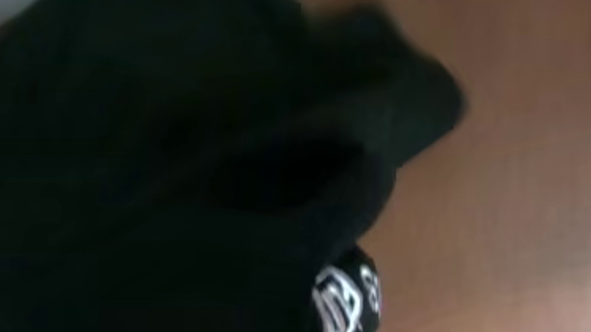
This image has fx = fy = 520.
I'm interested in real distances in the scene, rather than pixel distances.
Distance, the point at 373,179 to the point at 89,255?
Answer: 9.7 in.
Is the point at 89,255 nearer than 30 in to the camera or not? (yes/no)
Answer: Yes.
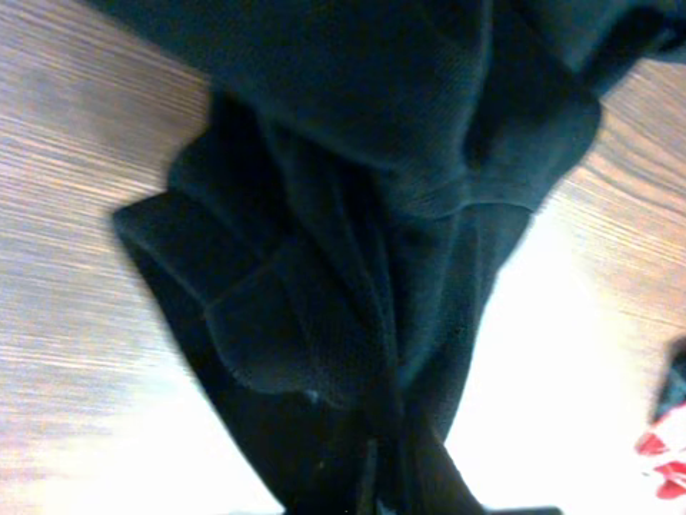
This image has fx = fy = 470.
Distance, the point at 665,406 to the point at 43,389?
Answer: 17.7 in.
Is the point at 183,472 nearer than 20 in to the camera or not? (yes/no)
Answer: Yes.
